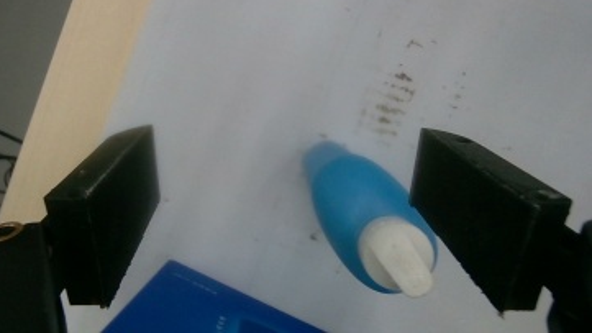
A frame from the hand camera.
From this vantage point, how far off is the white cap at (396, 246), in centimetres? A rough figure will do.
Around 17cm.
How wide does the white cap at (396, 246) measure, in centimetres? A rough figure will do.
Roughly 3cm.
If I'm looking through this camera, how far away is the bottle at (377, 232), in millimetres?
Looks like 174mm.
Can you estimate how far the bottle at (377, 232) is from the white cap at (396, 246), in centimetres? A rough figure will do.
About 1cm.
